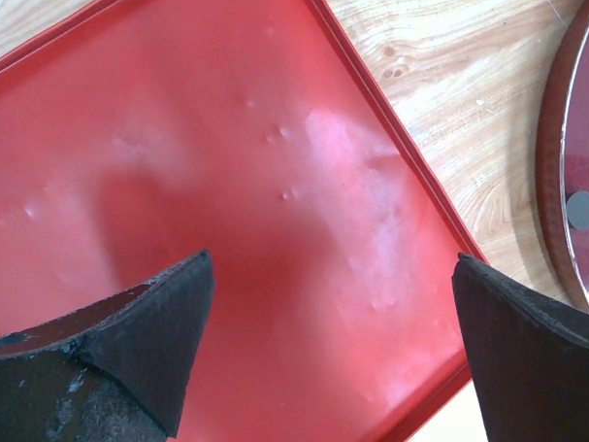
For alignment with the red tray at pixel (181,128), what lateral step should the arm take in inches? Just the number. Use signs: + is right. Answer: -2.6
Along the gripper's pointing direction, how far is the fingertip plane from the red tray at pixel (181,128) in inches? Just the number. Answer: 2.5
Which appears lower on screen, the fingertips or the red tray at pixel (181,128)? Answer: the fingertips
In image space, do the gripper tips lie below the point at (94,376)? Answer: no
